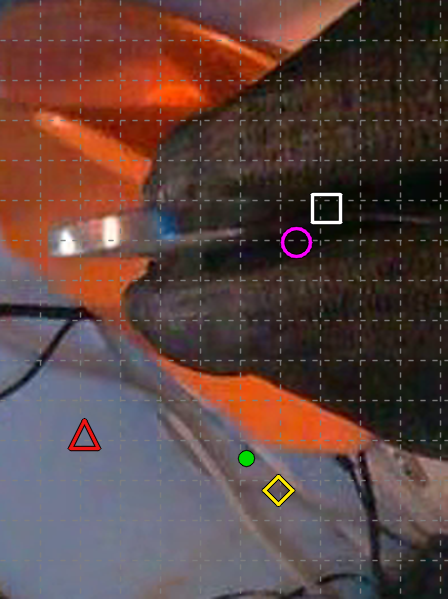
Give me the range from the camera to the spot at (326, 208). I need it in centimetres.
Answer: 7.5
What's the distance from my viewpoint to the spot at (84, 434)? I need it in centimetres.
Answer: 48.9
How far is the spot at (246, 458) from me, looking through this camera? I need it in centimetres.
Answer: 54.8
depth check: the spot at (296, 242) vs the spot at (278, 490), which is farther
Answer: spot at (278, 490)
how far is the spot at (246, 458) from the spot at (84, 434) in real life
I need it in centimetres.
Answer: 10.9
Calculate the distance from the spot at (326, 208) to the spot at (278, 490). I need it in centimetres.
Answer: 50.4
